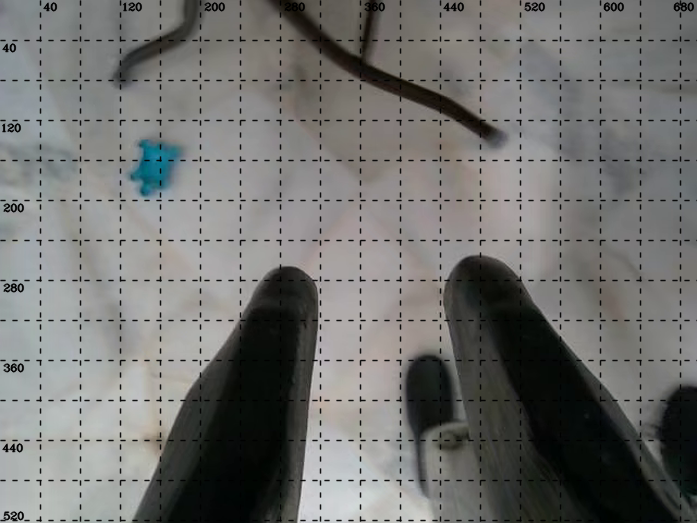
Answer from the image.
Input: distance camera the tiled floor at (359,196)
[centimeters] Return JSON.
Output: {"answer_cm": 67.5}
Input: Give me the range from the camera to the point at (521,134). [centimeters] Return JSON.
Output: {"answer_cm": 66.8}
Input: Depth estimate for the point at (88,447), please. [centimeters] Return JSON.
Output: {"answer_cm": 67.8}
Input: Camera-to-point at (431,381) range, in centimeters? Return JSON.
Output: {"answer_cm": 60.0}
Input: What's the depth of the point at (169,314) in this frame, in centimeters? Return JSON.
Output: {"answer_cm": 68.3}
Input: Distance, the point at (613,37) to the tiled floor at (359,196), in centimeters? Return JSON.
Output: {"answer_cm": 53.3}
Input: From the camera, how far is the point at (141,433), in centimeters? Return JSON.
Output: {"answer_cm": 67.0}
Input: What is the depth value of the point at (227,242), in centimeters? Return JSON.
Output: {"answer_cm": 68.9}
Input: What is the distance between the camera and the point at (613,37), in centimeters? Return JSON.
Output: {"answer_cm": 76.8}
